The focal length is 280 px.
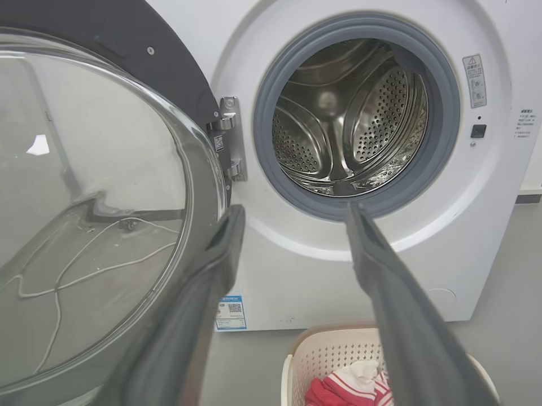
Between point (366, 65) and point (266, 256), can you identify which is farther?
point (366, 65)

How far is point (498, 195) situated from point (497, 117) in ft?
0.463

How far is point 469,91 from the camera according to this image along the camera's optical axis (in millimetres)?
400

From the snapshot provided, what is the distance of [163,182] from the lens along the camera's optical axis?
33.5 cm

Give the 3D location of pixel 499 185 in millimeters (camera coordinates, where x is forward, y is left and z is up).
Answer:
(446, -404, 31)

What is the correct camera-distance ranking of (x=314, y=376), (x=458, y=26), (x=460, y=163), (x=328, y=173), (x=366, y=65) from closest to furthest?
(x=458, y=26)
(x=460, y=163)
(x=314, y=376)
(x=366, y=65)
(x=328, y=173)

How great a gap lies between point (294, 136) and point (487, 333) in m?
0.717

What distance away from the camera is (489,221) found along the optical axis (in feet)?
1.583

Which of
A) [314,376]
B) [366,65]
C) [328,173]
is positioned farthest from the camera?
[328,173]

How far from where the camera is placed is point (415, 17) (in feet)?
1.176

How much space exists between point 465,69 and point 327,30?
220 millimetres

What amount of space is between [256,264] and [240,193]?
15.0 cm

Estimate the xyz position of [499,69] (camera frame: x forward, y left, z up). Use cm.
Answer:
(37.4, -34.7, 20.4)

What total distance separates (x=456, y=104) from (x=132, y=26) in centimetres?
45.3

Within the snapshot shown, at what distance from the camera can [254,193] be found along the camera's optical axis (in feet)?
1.676

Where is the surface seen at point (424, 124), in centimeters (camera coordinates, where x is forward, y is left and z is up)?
(46.1, -27.0, 13.9)

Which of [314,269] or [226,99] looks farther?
[314,269]

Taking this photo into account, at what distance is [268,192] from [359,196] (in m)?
0.180

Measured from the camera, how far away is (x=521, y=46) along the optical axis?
345 mm

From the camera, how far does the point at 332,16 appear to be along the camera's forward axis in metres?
0.373

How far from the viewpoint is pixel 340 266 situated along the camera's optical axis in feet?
1.813

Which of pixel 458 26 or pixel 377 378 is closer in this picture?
pixel 458 26

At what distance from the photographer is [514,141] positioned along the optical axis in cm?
40.9
